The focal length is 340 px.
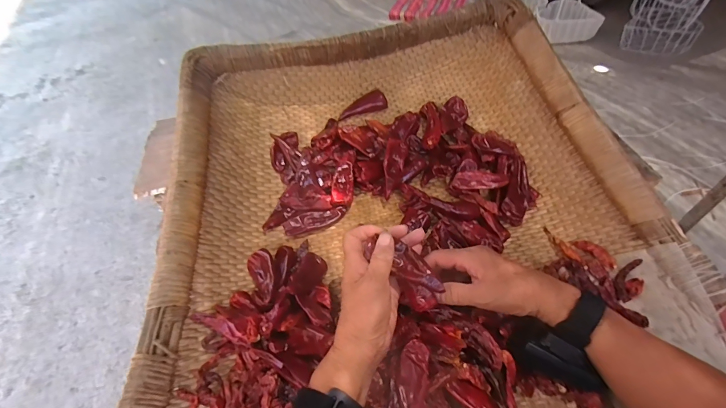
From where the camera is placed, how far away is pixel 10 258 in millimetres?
1113

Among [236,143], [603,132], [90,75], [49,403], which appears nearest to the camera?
[603,132]

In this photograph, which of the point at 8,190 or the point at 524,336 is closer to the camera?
the point at 524,336

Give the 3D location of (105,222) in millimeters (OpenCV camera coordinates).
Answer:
(-879, 62, 1170)

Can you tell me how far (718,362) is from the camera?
34.4 cm

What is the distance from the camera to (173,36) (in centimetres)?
219.8

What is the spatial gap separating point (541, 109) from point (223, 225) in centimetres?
49.5

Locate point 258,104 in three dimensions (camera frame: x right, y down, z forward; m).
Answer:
(-0.184, -0.176, 0.607)

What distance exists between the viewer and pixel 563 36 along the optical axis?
69.08 inches

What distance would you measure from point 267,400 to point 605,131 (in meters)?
0.514

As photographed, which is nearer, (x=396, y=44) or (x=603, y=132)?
(x=603, y=132)

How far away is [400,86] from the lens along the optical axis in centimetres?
63.2

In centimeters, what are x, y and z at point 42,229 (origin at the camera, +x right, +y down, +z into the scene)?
(-111.3, 8.7, 118.8)

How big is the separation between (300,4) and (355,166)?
2.258 metres

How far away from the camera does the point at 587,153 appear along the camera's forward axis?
454 millimetres

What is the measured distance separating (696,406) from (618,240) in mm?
200

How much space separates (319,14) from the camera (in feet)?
7.321

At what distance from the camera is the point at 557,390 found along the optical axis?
33.8 centimetres

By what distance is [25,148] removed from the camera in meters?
1.529

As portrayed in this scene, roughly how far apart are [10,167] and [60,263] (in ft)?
2.377

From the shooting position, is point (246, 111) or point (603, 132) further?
point (246, 111)

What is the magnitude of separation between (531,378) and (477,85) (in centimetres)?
46.2

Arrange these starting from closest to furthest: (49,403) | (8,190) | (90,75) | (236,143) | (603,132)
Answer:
(603,132) → (236,143) → (49,403) → (8,190) → (90,75)
